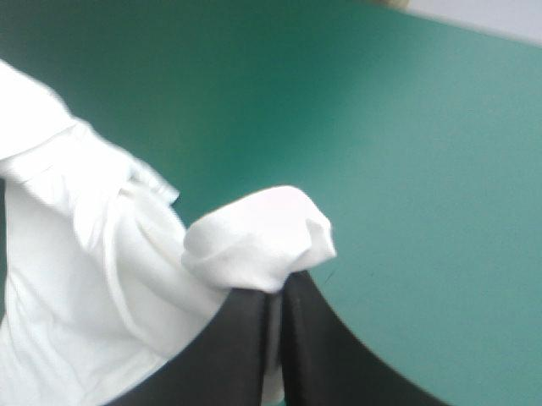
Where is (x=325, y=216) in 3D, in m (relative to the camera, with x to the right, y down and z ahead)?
(0.058, 0.035, 0.435)

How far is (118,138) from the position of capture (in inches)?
19.94

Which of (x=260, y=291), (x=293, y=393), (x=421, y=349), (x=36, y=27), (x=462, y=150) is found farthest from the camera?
(x=36, y=27)

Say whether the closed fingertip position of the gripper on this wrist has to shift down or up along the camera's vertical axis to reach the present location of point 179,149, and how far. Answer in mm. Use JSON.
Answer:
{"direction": "up", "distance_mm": 73}

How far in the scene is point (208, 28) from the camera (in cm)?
61.1

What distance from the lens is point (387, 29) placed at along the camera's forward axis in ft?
1.945

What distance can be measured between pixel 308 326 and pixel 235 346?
0.053 feet

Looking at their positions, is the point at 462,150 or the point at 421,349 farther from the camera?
the point at 462,150

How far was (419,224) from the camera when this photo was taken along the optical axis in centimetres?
42.5

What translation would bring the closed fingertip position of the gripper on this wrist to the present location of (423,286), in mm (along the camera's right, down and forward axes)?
(141, 63, 268)

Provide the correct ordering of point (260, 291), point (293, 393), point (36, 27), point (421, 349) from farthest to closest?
1. point (36, 27)
2. point (421, 349)
3. point (260, 291)
4. point (293, 393)

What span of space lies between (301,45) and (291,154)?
0.190 meters

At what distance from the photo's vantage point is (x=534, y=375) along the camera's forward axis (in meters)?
0.345

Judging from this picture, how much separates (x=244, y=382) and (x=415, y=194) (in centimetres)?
41.1

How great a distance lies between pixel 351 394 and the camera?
62 millimetres

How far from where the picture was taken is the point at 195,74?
0.560 meters

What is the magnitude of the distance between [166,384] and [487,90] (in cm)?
55.8

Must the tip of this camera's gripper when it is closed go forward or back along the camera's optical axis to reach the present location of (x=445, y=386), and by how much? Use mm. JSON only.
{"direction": "forward", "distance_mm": 222}

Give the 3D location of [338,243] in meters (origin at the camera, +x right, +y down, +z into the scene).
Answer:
(0.068, 0.060, 0.418)

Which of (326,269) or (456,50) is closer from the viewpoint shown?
(326,269)

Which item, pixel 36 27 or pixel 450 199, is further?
pixel 36 27

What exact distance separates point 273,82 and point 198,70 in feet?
0.339

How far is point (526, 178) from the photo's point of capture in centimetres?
44.9

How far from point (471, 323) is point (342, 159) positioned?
0.206m

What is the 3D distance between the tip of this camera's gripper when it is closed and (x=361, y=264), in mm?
299

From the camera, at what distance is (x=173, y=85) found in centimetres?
55.2

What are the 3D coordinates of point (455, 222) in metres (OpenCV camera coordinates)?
(0.186, 0.040, 0.424)
